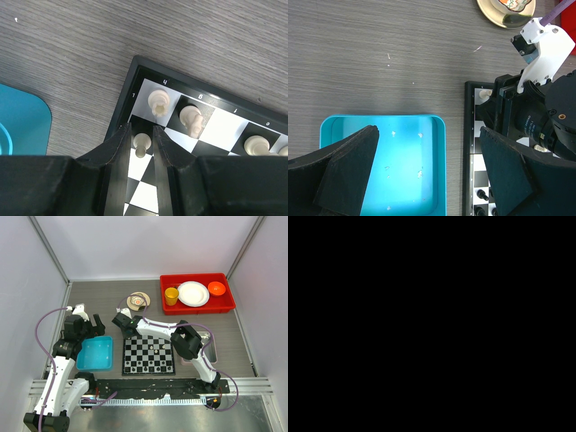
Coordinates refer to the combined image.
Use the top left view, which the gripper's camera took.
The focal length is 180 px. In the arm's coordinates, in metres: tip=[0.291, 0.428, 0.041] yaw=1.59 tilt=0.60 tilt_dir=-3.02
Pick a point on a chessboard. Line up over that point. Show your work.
Chessboard: at (129, 87)
Going straight down, the gripper lands at: (141, 126)
Offset right in the image ~ -0.010 m
Offset up in the image ~ 0.034 m
Image right, in the arm's axes = (cos(yaw), sin(yaw)) = (cos(1.59), sin(1.59)) = (-0.019, 1.000)
Image up, in the arm's axes = (-sin(yaw), cos(yaw)) = (-1.000, -0.019)
Move = offset right * image right + offset up * image up = -0.010 * (-0.019, 1.000) + 0.034 * (-1.000, -0.019) = (-0.034, -0.011) m
Target = tip + move = (0.291, 0.428) + (-0.034, -0.011) = (0.257, 0.417) m
Length of the move = sqrt((-0.034)**2 + (-0.011)**2) = 0.036 m
Already lined up (within 0.02 m)? 0.036 >= 0.02, so no
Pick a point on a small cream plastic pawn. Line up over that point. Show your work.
Small cream plastic pawn: at (140, 145)
Going straight down, the gripper lands at: (141, 126)
Offset right in the image ~ 0.000 m
Offset up in the image ~ -0.012 m
Image right, in the arm's axes = (cos(yaw), sin(yaw)) = (cos(1.59), sin(1.59)) = (-0.019, 1.000)
Image up, in the arm's axes = (-sin(yaw), cos(yaw)) = (-1.000, -0.019)
Move = offset right * image right + offset up * image up = 0.000 * (-0.019, 1.000) + (-0.012) * (-1.000, -0.019) = (0.012, 0.000) m
Target = tip + move = (0.291, 0.428) + (0.012, 0.000) = (0.303, 0.428) m
Length of the move = sqrt(0.012**2 + 0.000**2) = 0.012 m
Already lined up (within 0.02 m)? 0.012 < 0.02, so yes
